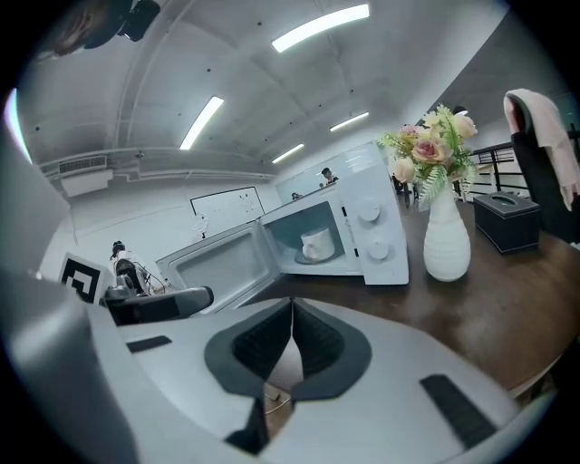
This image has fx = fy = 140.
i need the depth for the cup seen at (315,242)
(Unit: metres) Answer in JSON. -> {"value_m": 0.41}
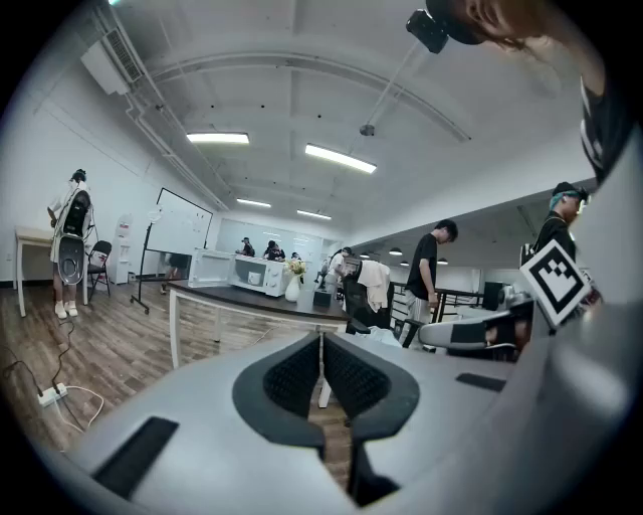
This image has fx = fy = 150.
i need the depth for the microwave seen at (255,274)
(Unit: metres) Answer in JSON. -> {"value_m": 1.14}
